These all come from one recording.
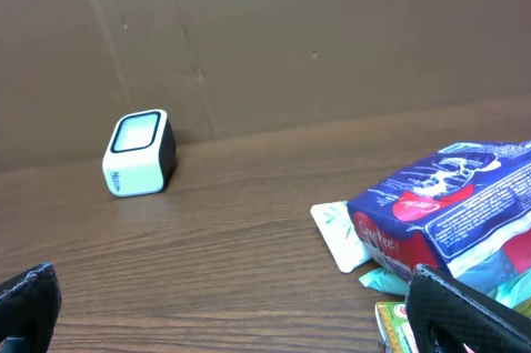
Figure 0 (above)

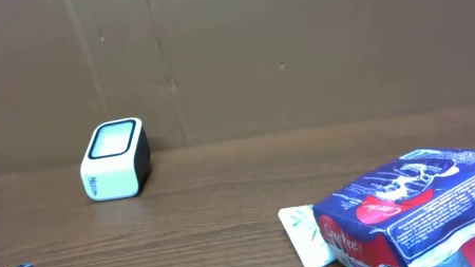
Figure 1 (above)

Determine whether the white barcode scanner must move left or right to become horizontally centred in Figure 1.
Right
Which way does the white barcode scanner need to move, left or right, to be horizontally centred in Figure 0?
Right
